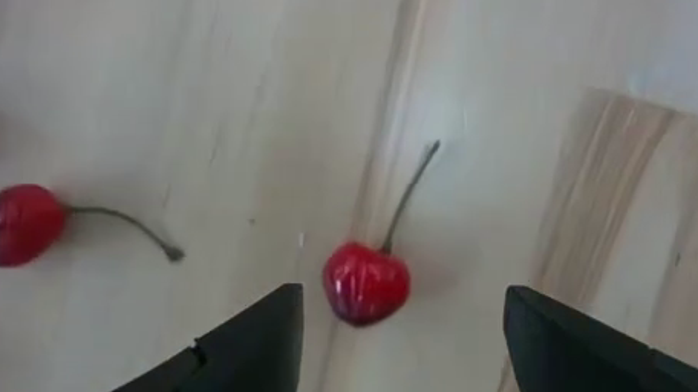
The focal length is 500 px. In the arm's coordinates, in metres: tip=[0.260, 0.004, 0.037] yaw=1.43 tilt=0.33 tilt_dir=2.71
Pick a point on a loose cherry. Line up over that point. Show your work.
Loose cherry: at (368, 282)
Going straight down, the gripper lands at: (388, 286)
Gap right in the picture ≈ -0.006 m
Gap up in the picture ≈ 0.001 m
Picture right, in the arm's axes = (cos(yaw), sin(yaw)) = (cos(1.43), sin(1.43)) = (0.140, 0.990)
Picture up, in the arm's axes = (-sin(yaw), cos(yaw)) = (-0.990, 0.140)
Move = gap right × picture right + gap up × picture up = -0.006 × (0.140, 0.990) + 0.001 × (-0.990, 0.140) = (-0.002, -0.006) m
Target = tip + move = (0.260, 0.004) + (-0.002, -0.006) = (0.258, -0.002) m
Length of the move = √((-0.002)² + (-0.006)²) = 0.006 m
Lined up before moving (within 0.02 m)? 0.006 < 0.02, so yes
